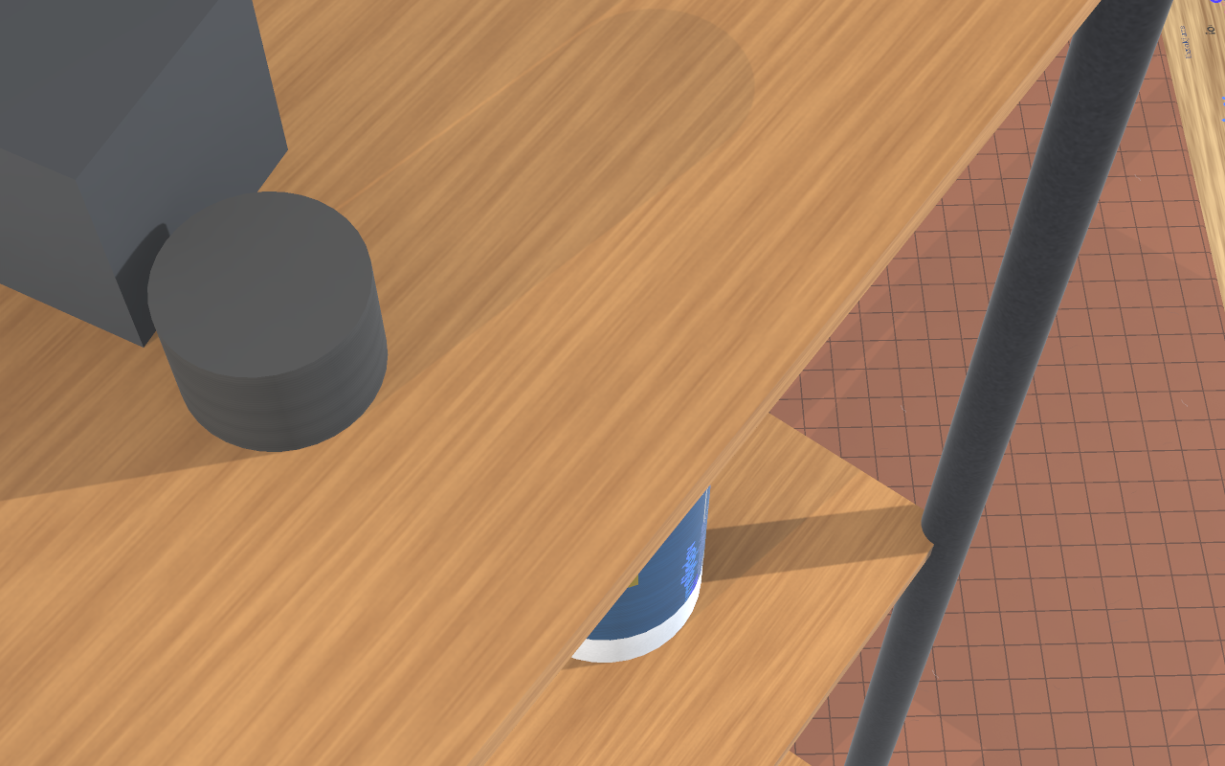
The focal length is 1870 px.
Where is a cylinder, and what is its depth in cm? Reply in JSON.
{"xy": [270, 320], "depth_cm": 24.9}
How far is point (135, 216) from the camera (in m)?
0.253
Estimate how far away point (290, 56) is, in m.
0.298
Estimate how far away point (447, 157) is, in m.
0.288
